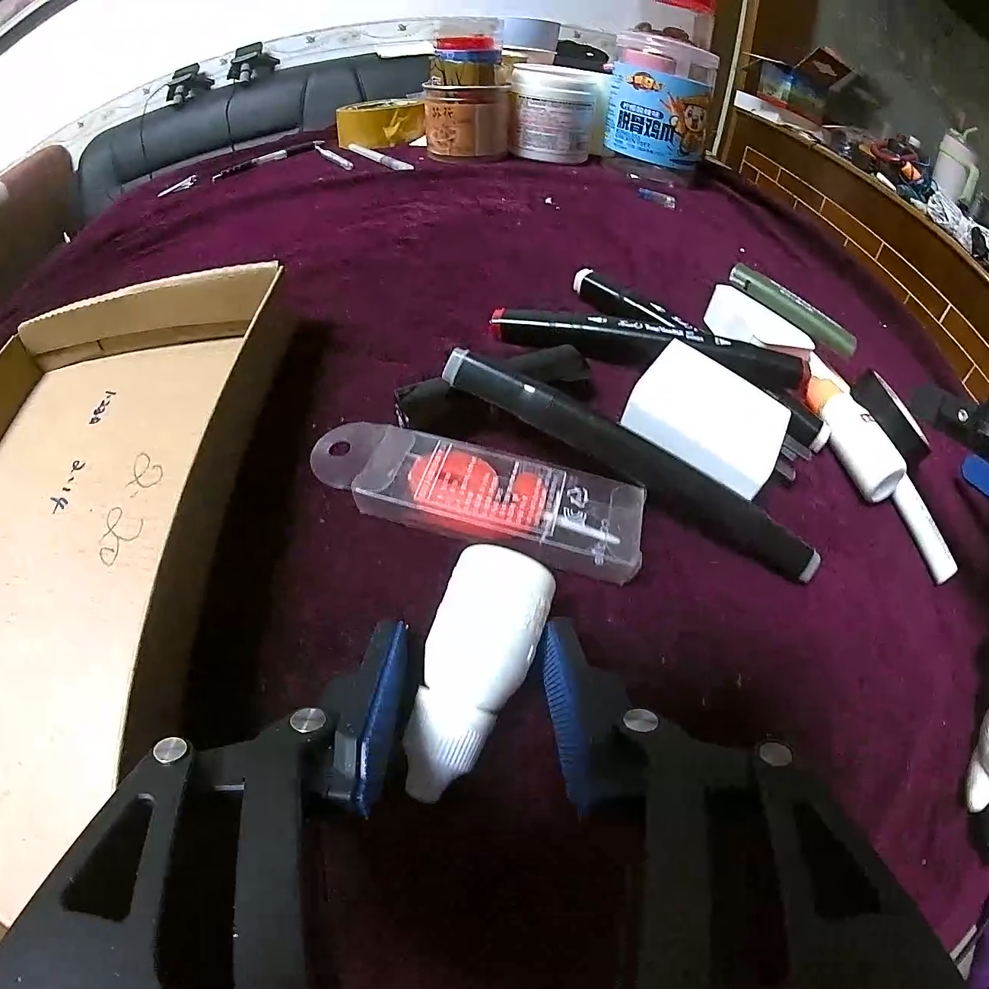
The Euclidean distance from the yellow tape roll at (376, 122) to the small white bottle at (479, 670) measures 20.8 in.
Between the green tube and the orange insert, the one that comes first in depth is the orange insert.
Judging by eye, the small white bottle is 3.9 in from the camera.
